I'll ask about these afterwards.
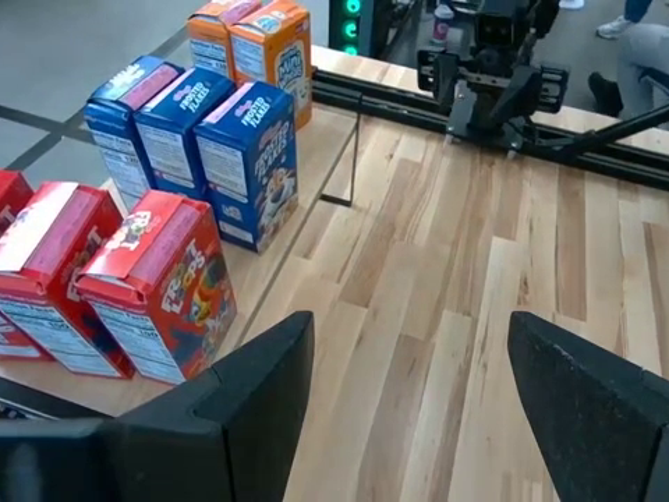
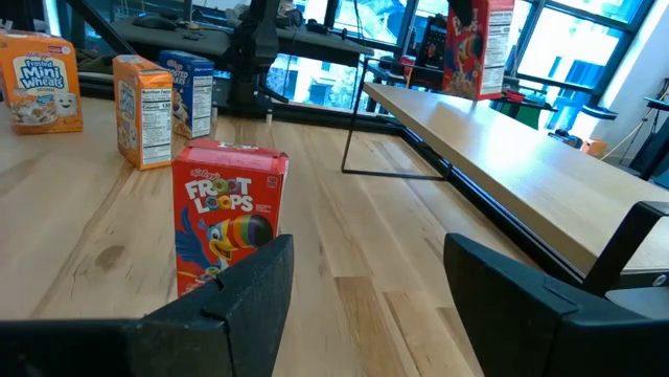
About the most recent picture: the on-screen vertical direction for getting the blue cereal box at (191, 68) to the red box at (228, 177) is down
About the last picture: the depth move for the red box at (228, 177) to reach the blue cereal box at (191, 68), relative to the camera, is farther
